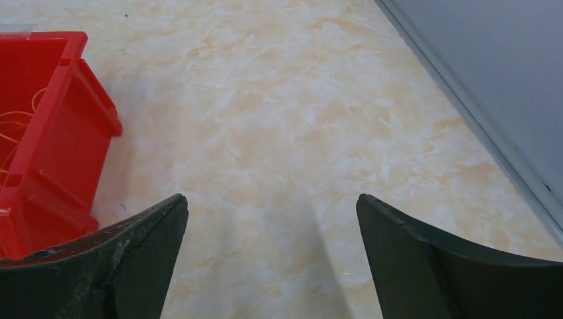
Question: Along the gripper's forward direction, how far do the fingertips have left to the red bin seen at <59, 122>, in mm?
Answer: It's 55 millimetres.

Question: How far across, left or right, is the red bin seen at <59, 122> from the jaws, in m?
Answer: Something like 0.137 metres to the left.

